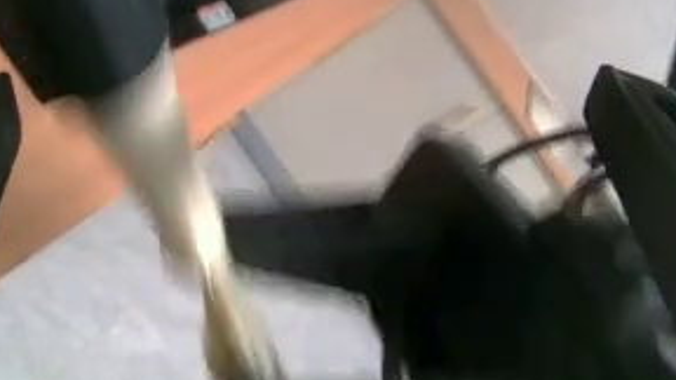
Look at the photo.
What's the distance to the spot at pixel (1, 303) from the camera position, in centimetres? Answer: Approximately 151 centimetres.
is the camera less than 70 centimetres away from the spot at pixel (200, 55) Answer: no
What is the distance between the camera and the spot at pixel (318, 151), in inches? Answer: Close to 77 inches.
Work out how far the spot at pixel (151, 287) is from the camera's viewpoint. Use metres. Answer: Roughly 1.93 metres.
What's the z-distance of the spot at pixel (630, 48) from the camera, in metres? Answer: The camera is 2.10 metres from the spot at pixel (630, 48).
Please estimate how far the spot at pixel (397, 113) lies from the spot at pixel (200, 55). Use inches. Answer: Around 47 inches, point to point.
